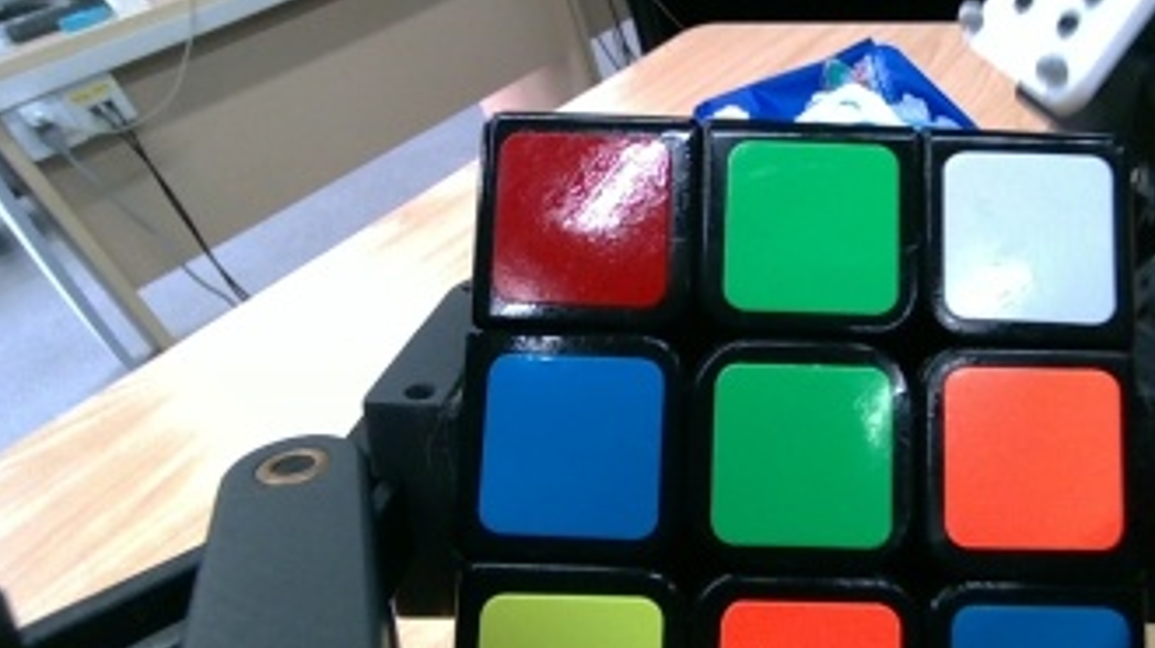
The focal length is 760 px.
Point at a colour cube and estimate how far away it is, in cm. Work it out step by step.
Pixel: (796, 527)
Opposite edges: (463, 422), (1128, 422)
Size in the image = 1128 - 463 = 665 px
Actual size ≈ 6.2 cm
Distance from the camera = focal length × actual size / size in the image = 760 × 6.2 / 665 = 7.1 cm
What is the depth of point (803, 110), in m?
0.383
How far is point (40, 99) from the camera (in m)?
1.204
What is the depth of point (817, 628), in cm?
6.9
